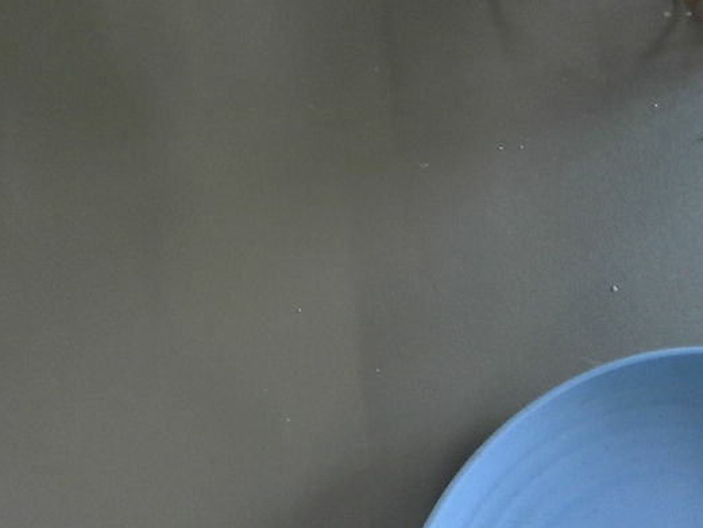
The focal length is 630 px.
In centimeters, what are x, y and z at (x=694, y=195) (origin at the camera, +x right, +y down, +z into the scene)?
(13.8, -2.8, 25.5)

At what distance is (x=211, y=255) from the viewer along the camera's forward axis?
0.229 m

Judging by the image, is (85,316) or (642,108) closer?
(85,316)

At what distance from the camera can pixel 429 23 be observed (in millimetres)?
253

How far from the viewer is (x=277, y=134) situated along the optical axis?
0.239 meters

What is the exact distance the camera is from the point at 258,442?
0.728 feet

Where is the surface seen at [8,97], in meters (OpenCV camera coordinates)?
(-0.126, -0.061, 0.229)

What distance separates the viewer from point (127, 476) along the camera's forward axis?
0.706 ft

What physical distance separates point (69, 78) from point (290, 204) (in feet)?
0.309

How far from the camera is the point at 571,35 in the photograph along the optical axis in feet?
0.850

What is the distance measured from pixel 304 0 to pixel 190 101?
0.199 ft

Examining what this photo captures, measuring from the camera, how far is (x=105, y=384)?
0.219 metres

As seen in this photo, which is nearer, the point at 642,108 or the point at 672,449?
the point at 672,449

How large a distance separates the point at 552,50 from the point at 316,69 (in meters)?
0.097

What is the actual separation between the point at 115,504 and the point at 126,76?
6.08 inches

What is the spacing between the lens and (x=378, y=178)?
24.1 cm

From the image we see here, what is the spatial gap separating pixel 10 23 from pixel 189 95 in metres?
0.071

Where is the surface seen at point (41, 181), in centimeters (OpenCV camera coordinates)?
(-11.2, -3.0, 22.6)

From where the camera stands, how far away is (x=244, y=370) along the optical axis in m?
0.225

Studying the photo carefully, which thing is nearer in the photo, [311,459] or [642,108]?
[311,459]

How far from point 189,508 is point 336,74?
169 millimetres
